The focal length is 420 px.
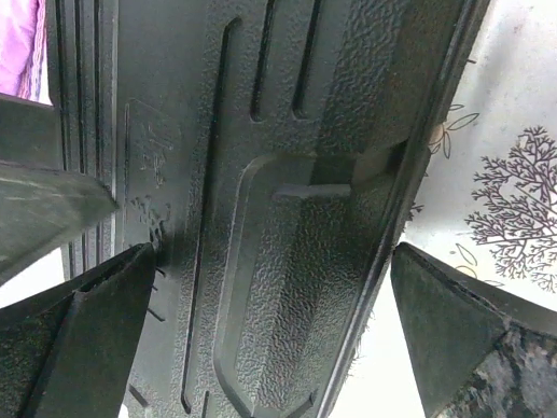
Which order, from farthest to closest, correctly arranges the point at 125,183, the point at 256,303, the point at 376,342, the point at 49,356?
1. the point at 376,342
2. the point at 125,183
3. the point at 256,303
4. the point at 49,356

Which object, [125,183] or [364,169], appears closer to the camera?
[364,169]

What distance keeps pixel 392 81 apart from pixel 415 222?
0.082m

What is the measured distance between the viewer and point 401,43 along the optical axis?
0.080m

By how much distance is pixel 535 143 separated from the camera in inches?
4.87

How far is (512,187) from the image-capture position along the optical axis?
13.1cm

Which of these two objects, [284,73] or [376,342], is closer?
[284,73]

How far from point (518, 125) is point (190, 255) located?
107mm

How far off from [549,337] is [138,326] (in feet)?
0.356

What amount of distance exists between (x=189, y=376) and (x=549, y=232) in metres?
0.129

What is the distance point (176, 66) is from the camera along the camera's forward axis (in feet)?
0.371

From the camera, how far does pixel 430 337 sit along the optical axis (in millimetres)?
112

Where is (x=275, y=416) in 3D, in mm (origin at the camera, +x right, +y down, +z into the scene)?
(-1, 65, 133)

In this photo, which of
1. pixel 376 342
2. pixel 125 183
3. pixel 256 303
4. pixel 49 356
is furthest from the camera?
pixel 376 342

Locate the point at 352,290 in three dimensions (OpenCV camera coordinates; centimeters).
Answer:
(2.0, 2.2, 11.7)

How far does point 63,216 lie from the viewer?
0.125 meters

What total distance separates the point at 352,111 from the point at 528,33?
0.070m

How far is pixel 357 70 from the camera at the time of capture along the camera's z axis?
0.271 feet

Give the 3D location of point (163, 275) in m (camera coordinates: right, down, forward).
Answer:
(-0.040, 0.023, 0.146)

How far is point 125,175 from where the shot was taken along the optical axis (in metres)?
0.145

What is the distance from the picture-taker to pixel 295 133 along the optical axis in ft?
0.307

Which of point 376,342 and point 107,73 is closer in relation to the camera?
point 107,73

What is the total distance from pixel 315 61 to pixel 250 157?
2.9 cm
